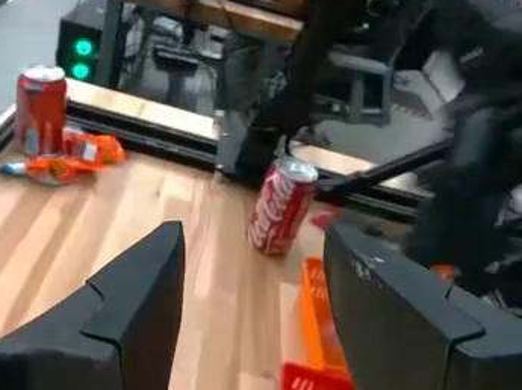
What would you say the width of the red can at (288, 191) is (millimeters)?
about 63 millimeters
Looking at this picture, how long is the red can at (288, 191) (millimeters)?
about 132 millimeters
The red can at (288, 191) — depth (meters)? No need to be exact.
about 0.60 meters
